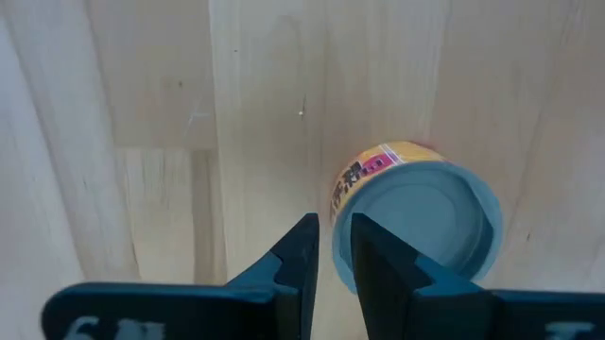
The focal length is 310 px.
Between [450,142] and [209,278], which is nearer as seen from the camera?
[450,142]

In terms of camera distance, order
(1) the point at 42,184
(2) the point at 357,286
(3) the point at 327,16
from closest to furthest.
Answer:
1. (2) the point at 357,286
2. (3) the point at 327,16
3. (1) the point at 42,184

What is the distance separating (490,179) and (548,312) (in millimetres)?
129

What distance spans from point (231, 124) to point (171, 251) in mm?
78

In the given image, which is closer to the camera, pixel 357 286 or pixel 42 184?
pixel 357 286

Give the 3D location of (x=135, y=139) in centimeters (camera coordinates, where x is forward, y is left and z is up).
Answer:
(14.2, 7.9, 1.6)

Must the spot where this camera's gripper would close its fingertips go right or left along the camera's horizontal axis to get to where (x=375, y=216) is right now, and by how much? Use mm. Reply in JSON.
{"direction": "right", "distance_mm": 22}

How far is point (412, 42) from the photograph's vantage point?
128mm

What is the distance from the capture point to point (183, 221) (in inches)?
6.15

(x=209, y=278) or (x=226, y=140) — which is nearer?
(x=226, y=140)

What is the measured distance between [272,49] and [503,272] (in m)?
0.165

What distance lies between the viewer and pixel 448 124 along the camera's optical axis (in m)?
0.139

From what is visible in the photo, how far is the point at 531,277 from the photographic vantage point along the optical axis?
0.166 m

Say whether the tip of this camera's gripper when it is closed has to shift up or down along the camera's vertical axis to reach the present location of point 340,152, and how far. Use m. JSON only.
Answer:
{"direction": "up", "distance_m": 0.029}

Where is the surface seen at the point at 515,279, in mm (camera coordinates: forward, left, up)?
(166, -115, -58)

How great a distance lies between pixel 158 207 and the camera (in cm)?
15.4

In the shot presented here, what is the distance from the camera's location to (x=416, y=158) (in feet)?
0.400

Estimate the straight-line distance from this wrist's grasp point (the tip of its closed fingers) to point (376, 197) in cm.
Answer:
3.4

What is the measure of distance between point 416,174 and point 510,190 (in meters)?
0.057

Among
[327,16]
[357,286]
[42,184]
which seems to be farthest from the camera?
[42,184]

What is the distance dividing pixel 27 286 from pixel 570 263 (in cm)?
29.9

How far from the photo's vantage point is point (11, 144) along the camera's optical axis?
0.144m

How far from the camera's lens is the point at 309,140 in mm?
142

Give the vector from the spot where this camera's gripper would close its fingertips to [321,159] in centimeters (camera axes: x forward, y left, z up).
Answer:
(3.5, 0.2, 2.6)

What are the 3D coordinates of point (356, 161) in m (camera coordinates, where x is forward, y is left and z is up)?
(0.141, -0.024, 0.005)

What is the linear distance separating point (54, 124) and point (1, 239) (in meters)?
0.076

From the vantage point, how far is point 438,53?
0.129m
